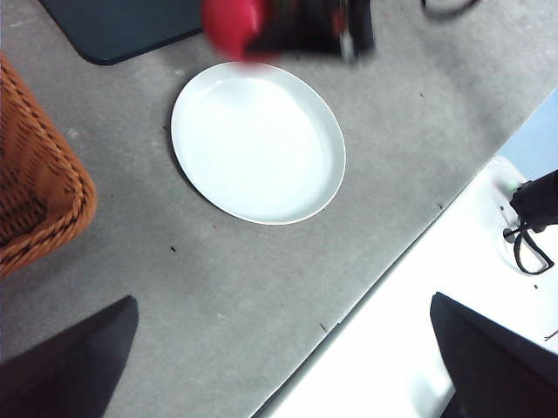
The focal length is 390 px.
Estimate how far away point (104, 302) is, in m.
0.322
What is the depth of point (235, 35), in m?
0.289
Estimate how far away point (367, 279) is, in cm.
41.8
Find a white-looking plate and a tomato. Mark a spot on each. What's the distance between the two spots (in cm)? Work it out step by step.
White-looking plate: at (257, 144), depth ≈ 42.2 cm
Tomato: at (228, 22), depth ≈ 28.5 cm
Offset in the image plane ≈ 6.6 cm
Depth offset = 42.2 − 28.5 = 13.7 cm
Total distance = √(offset in the image plane² + depth offset²) = √(6.6² + 13.7²) = 15.2 cm
